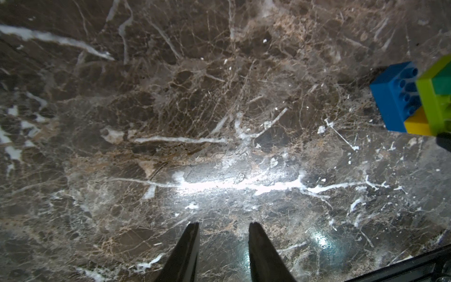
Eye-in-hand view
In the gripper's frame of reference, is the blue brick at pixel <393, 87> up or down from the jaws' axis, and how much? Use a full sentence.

In the gripper frame, the vertical correction needed to align with the blue brick at pixel <393, 87> is 0.06 m up.

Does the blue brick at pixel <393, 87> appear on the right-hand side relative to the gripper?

Yes.

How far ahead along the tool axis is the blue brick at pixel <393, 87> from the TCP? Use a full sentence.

The approach depth from the fingertips to the blue brick at pixel <393, 87> is about 0.10 m.

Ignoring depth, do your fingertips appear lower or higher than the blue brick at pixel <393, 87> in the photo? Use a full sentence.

In the photo, the fingertips appear lower than the blue brick at pixel <393, 87>.

